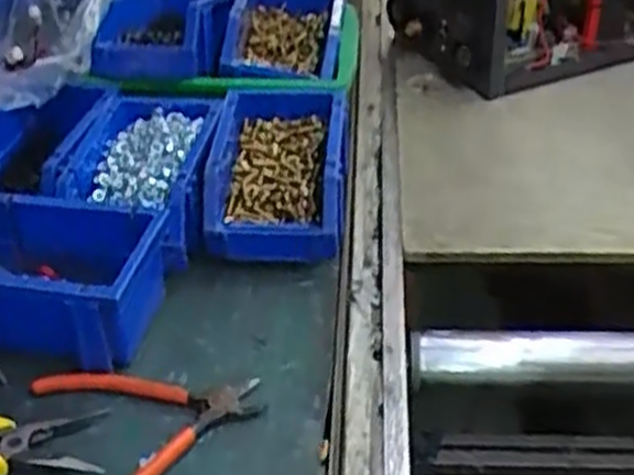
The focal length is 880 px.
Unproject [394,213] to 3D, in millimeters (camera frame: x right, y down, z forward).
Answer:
(64, -20, 732)

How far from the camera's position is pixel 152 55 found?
0.779 meters

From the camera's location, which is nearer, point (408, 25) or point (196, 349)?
point (196, 349)

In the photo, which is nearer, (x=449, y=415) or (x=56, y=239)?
(x=56, y=239)

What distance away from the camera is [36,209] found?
2.013 feet

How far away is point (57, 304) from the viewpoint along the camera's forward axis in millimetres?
539

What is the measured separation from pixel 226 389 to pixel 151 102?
0.288 meters

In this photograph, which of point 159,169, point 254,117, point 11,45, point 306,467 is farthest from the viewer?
point 11,45

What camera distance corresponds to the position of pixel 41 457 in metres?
0.505

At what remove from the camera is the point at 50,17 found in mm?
867

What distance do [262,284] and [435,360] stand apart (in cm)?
13.7

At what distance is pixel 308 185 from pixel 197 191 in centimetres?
9.2

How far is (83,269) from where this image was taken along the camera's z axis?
24.43 inches

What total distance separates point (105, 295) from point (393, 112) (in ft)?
1.343

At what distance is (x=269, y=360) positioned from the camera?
22.97 inches

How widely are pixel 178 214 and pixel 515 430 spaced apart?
0.457 m

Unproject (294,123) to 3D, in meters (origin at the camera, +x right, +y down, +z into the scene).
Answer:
(-0.019, -0.094, 0.721)

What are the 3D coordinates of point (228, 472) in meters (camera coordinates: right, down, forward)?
(-0.052, 0.137, 0.511)

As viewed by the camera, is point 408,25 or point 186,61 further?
point 408,25

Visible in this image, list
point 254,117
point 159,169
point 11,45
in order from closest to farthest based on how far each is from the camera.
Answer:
point 159,169
point 254,117
point 11,45

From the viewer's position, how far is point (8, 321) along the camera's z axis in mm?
554

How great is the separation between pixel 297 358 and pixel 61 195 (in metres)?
0.213

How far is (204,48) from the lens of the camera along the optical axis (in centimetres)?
75.0
